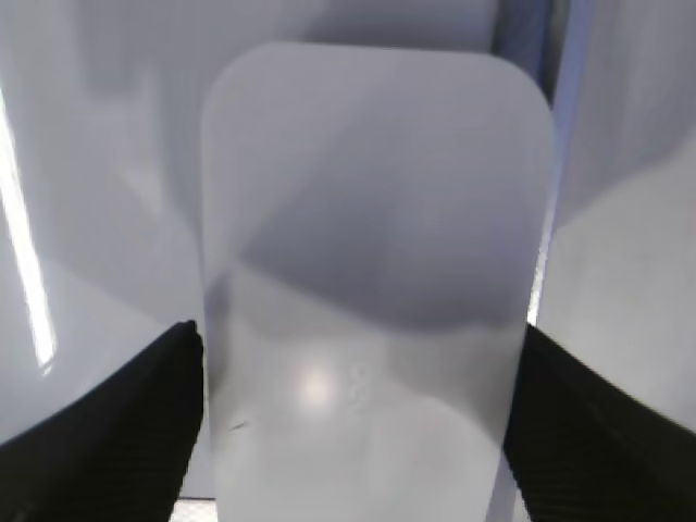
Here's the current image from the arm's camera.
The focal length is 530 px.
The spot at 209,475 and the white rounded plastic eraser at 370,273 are 10.0 cm apart.
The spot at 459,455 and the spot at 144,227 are 9.2 cm apart.
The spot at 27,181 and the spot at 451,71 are 10.5 cm apart.
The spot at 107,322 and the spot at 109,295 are 0.9 cm apart.
